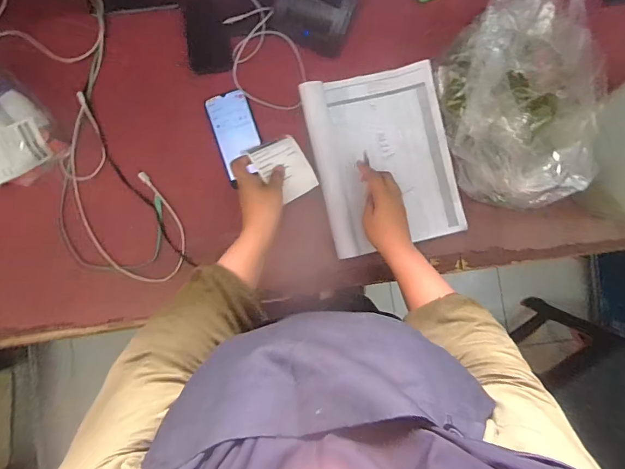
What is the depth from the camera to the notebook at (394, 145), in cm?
66.7
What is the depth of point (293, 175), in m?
0.609
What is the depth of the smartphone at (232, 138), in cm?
68.9
